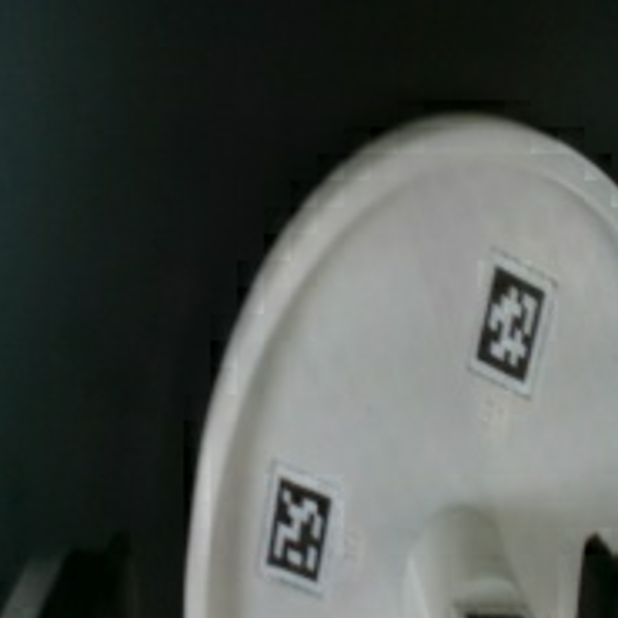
depth reading for the point at 459,248	185 millimeters
lens-to-point at 135,168 distance	173 millimeters
viewer distance to the point at 462,335	191 millimeters
